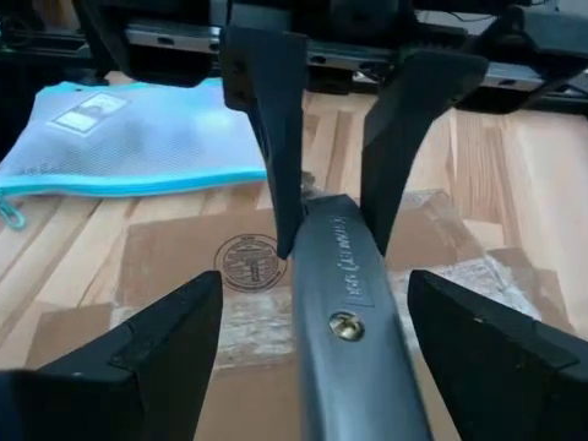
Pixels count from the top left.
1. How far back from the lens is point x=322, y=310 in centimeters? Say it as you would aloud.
ten centimetres
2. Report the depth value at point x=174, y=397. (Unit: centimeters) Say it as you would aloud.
seven centimetres
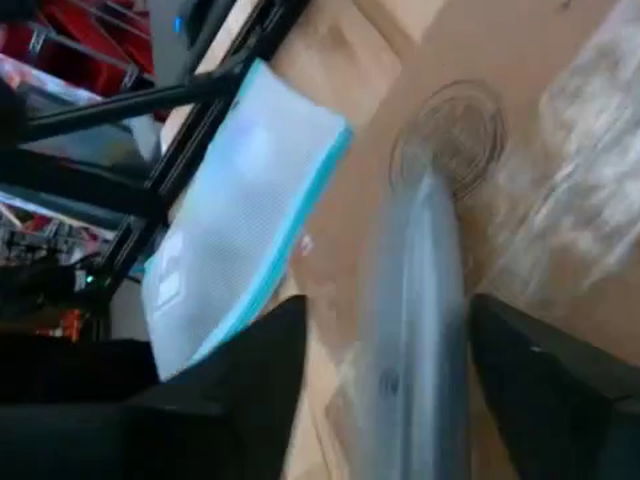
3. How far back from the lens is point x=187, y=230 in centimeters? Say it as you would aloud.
forty-seven centimetres
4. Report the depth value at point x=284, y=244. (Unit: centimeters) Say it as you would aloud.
thirty-eight centimetres
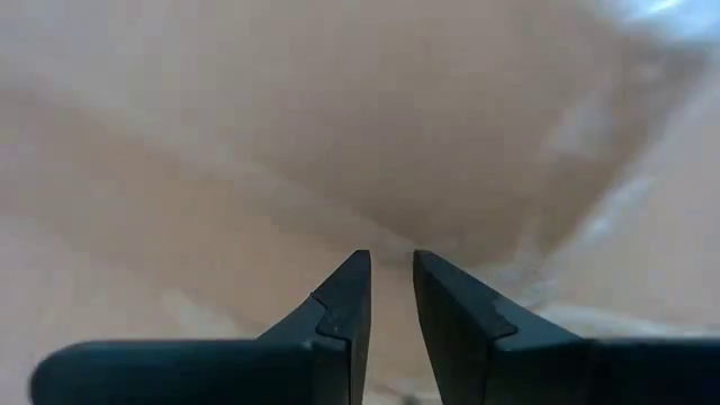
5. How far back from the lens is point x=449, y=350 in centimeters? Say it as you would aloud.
eight centimetres
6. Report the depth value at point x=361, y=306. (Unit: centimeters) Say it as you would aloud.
seven centimetres
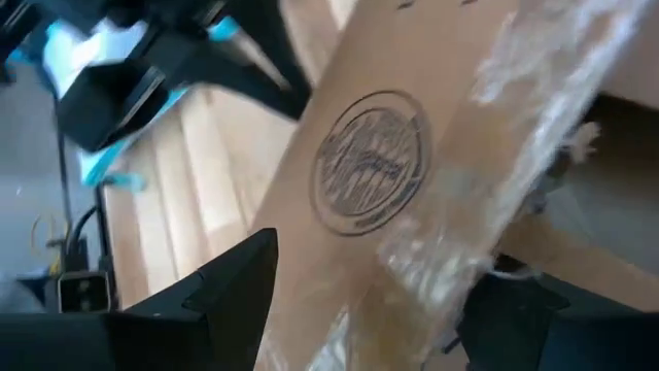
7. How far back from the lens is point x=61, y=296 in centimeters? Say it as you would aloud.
thirty-one centimetres
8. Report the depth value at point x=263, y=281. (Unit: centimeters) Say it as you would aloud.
nine centimetres
